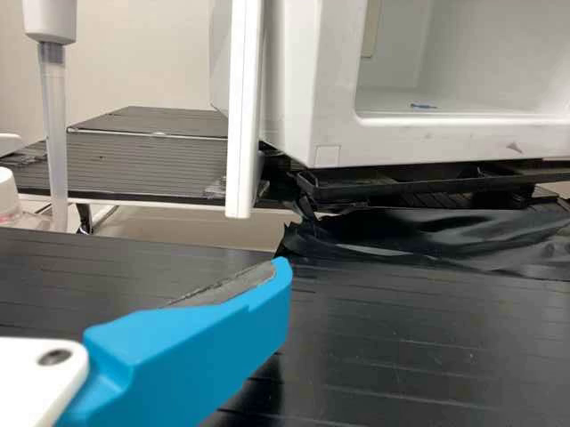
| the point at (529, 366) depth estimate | 193 millimeters |
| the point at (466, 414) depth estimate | 165 millimeters |
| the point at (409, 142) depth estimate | 306 millimeters |
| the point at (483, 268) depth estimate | 296 millimeters |
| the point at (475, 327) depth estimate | 218 millimeters |
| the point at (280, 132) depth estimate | 316 millimeters |
